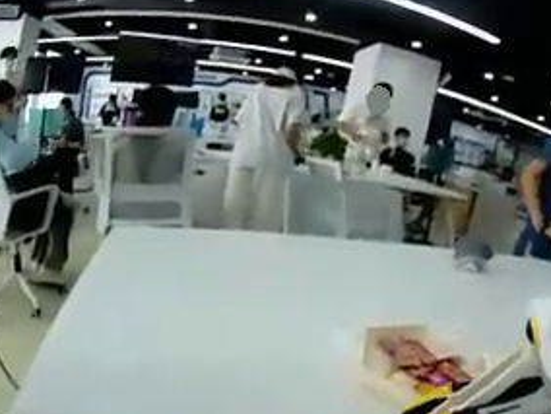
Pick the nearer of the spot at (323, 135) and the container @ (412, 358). The container @ (412, 358) is nearer the lens.
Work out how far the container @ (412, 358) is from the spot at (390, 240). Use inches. It's about 37.3in.
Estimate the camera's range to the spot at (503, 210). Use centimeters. 453.3cm.
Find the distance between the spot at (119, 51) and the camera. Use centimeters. Estimated at 253.1cm.
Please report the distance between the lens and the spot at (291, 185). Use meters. It's about 1.271m away.
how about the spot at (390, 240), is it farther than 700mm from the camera Yes.
